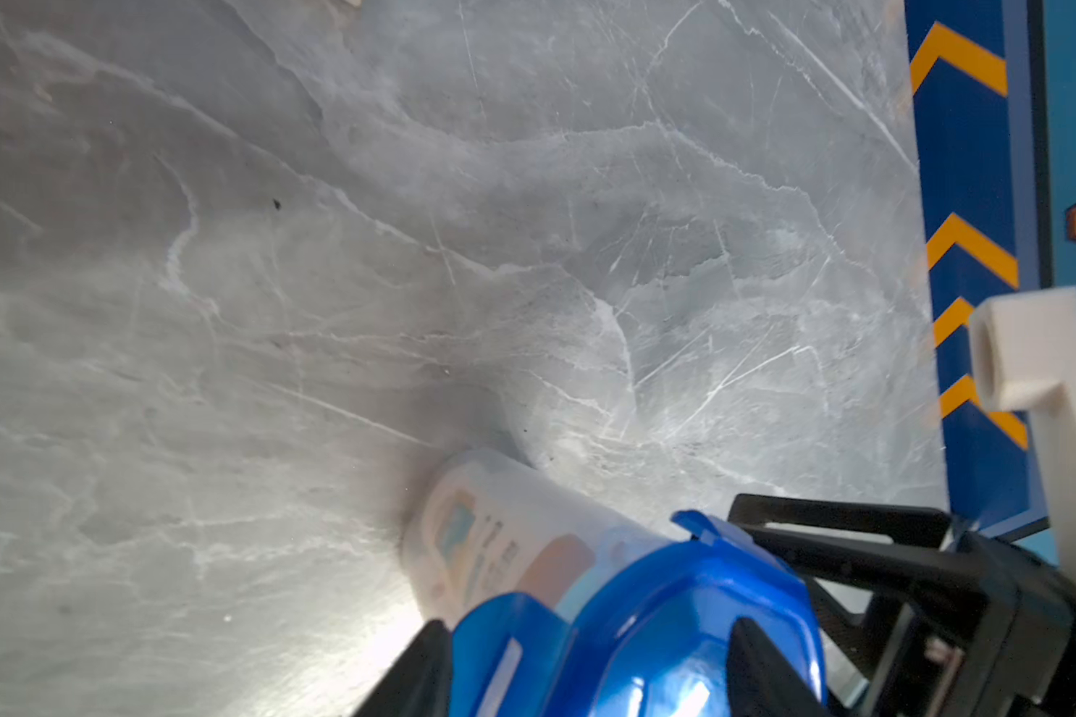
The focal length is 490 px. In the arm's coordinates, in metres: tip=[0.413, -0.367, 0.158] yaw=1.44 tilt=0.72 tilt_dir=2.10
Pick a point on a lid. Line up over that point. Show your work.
Lid: pixel (627, 680)
Going straight down, the gripper lands at: (593, 644)
Gap right in the image: about 0.004 m
Gap up in the image: about -0.005 m
Image right, in the arm's axes = (cos(yaw), sin(yaw)) = (cos(1.44), sin(1.44)) = (0.130, 0.991)
Image up, in the arm's axes = (-sin(yaw), cos(yaw)) = (-0.991, 0.130)
Move = gap right * image right + gap up * image up = 0.004 * (0.130, 0.991) + (-0.005) * (-0.991, 0.130) = (0.005, 0.003) m
Goal = tip + move = (0.413, -0.367) + (0.005, 0.003) = (0.418, -0.364) m
Distance to move = sqrt(0.005^2 + 0.003^2) = 0.006 m
Lined up before the move (within 0.02 m)? 0.006 < 0.02, so yes
